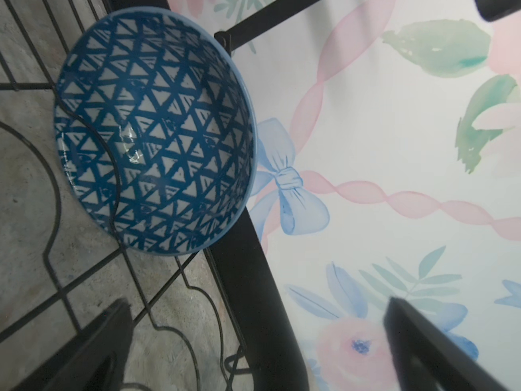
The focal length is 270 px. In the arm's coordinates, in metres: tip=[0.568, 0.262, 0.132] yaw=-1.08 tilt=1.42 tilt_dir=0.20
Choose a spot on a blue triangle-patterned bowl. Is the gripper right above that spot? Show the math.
Blue triangle-patterned bowl: at (154, 128)
Going straight down, the gripper lands at: (67, 349)
Offset right in the image ≈ -0.022 m (measured parallel to the ground, though from here the point appears right of the landing spot)
Offset up in the image ≈ 0.109 m
Image right, in the arm's axes = (cos(yaw), sin(yaw)) = (cos(-1.08), sin(-1.08)) = (0.471, -0.882)
Image up, in the arm's axes = (-sin(yaw), cos(yaw)) = (0.882, 0.471)
Move = offset right * image right + offset up * image up = -0.022 * (0.471, -0.882) + 0.109 * (0.882, 0.471) = (0.086, 0.071) m
Goal = tip + move = (0.568, 0.262) + (0.086, 0.071) = (0.654, 0.333) m
Distance to move = sqrt(0.086^2 + 0.071^2) = 0.112 m
Lined up (within 0.02 m)? 0.112 >= 0.02, so no
